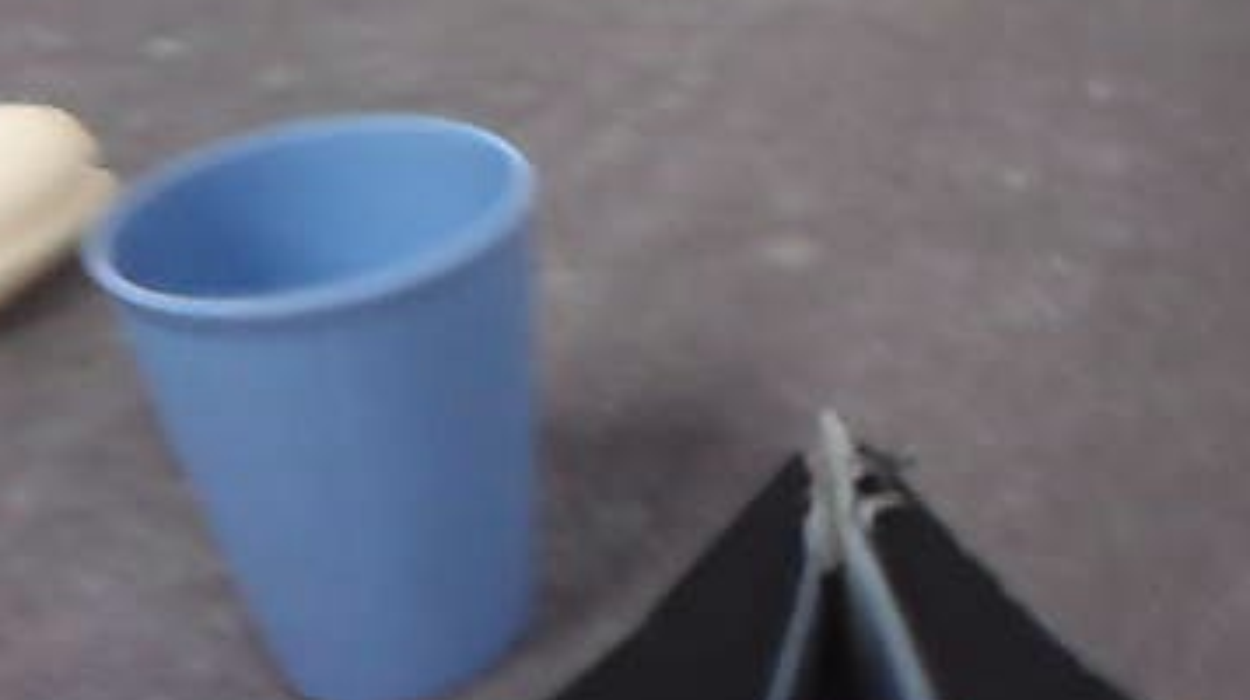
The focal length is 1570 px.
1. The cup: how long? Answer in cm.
12.2 centimetres
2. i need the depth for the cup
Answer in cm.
34.3 centimetres
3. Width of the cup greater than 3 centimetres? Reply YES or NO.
YES
